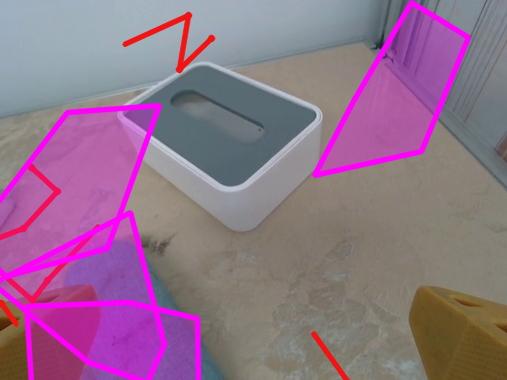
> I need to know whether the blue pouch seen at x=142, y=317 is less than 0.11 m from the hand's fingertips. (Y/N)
N
